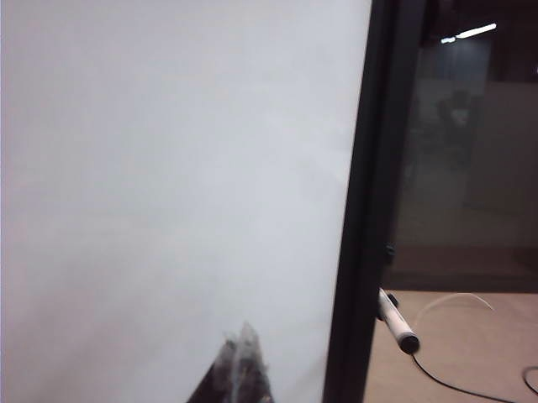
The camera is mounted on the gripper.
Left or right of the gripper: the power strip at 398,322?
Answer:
It's right for the power strip at 398,322.
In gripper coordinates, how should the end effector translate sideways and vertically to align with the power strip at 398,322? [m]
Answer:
It's 0.105 meters to the right and 0.161 meters down.
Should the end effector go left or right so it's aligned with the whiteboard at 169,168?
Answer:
I'd say left.
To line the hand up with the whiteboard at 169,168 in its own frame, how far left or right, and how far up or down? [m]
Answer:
To line the gripper up with the whiteboard at 169,168 in its own frame, it should move 0.079 meters to the left and 0.057 meters down.
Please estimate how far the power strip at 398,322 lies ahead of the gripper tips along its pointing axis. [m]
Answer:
About 0.149 meters along the axis.
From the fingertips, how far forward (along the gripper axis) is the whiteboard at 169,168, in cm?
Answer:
Close to 21.1 centimeters.
